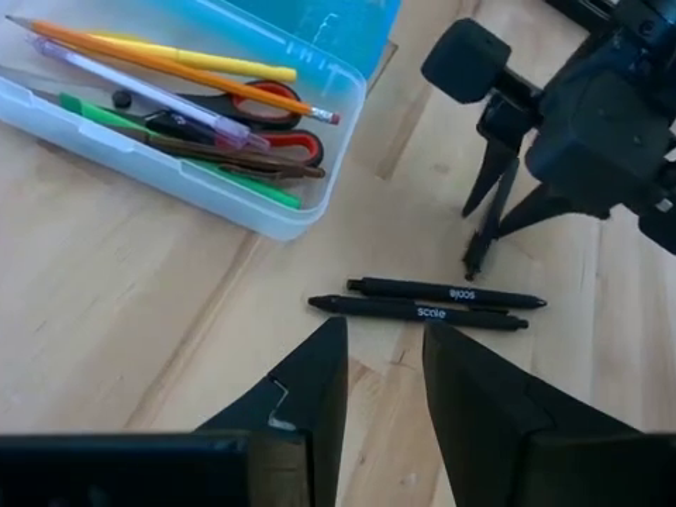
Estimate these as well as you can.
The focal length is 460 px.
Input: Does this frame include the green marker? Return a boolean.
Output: true
